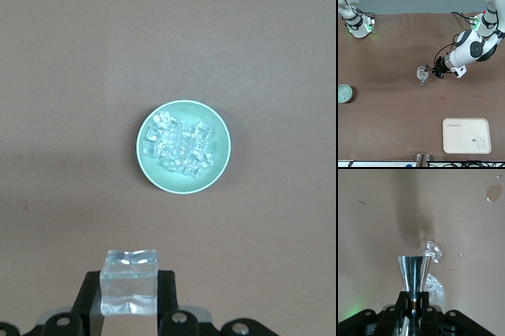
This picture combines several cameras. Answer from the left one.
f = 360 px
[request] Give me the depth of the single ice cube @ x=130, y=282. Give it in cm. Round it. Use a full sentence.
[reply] The range from the camera to the single ice cube @ x=130, y=282 is 14 centimetres.
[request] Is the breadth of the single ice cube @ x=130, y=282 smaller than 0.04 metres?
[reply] yes
